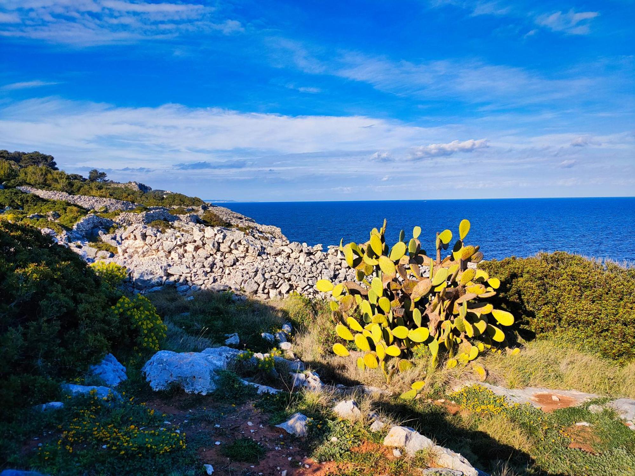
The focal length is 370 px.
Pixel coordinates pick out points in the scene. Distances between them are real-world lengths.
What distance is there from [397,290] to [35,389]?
566cm

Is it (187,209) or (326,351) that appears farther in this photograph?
(187,209)

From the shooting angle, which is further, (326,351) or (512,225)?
(512,225)

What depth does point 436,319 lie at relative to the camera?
6.65 m

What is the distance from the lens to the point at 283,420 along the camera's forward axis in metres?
4.46

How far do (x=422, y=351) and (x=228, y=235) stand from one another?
29.0 feet

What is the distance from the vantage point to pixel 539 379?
6.59 metres

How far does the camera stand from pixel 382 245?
284 inches

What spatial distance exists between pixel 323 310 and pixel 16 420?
290 inches

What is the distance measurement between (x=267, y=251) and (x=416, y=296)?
7510 mm

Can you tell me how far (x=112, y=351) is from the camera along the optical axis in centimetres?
595

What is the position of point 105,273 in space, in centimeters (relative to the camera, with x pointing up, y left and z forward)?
(-84, 504, 872)

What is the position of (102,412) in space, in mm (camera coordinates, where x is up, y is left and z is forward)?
(-1916, 2362, 4020)

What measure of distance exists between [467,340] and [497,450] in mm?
2335

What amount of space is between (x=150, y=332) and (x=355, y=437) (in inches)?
160

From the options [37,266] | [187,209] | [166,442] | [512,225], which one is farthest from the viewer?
[512,225]

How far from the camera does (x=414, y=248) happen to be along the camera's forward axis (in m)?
7.22

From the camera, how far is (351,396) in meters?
5.29

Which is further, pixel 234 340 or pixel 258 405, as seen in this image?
pixel 234 340

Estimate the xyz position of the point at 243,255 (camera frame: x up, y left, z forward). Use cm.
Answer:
(-62, 257, 1281)

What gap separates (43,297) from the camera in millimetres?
5055

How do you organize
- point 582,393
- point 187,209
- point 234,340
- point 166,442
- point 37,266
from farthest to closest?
point 187,209
point 234,340
point 582,393
point 37,266
point 166,442

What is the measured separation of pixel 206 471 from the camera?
11.3ft
